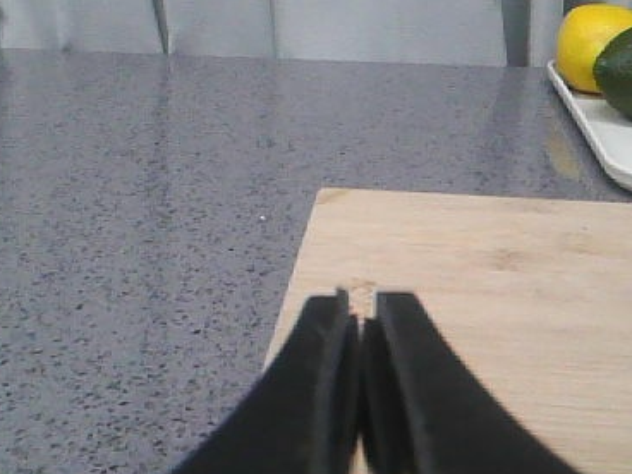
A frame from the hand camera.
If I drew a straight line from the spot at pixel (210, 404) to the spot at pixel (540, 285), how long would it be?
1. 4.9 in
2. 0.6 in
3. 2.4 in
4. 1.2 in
1
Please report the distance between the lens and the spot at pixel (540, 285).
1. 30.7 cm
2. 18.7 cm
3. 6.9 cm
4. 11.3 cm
1
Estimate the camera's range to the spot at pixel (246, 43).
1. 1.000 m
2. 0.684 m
2
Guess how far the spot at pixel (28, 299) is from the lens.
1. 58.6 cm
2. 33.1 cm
2
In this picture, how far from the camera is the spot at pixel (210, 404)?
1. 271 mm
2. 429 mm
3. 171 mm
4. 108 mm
1
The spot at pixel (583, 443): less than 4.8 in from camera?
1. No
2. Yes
1
